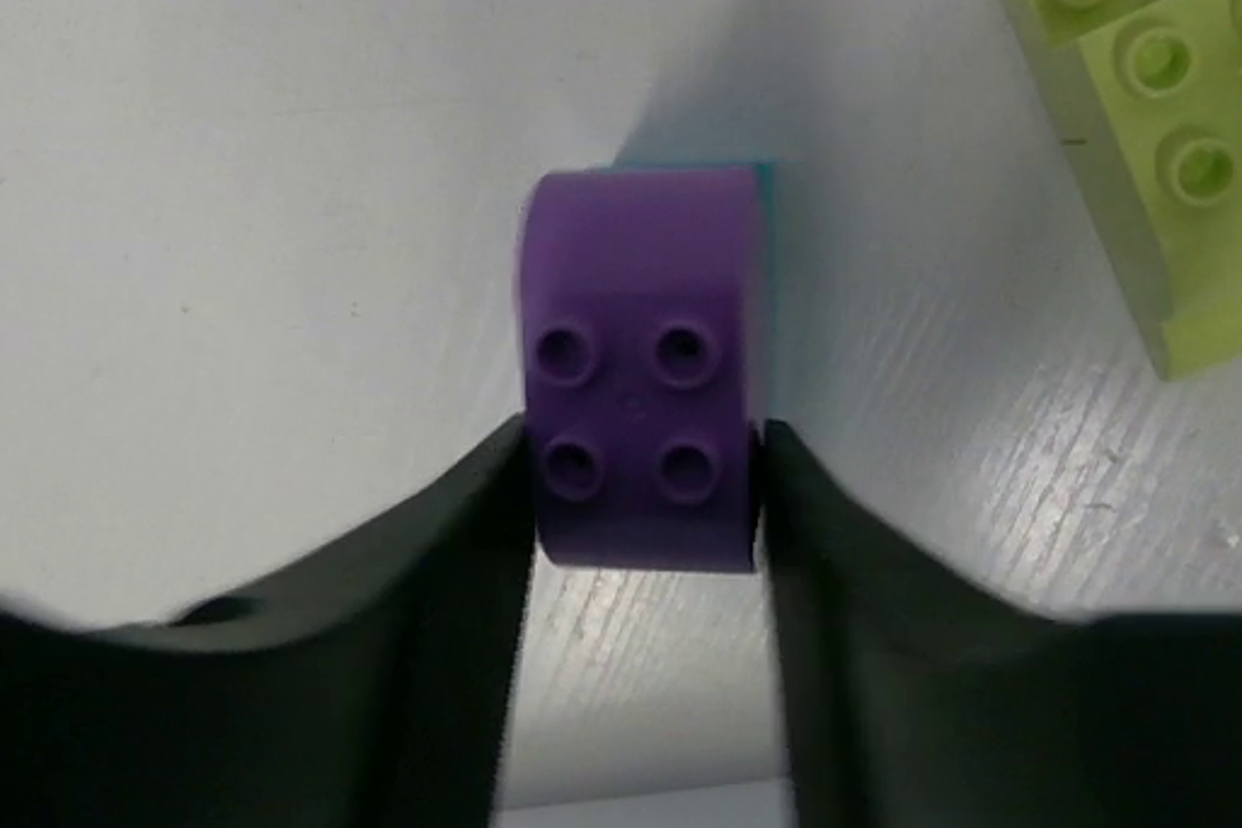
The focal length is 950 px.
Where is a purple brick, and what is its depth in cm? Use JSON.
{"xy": [645, 366], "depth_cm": 12.4}
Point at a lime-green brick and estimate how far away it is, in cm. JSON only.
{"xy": [1197, 102], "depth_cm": 12.3}
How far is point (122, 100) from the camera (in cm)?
19.3
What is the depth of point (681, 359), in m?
0.124
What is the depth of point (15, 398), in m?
0.213
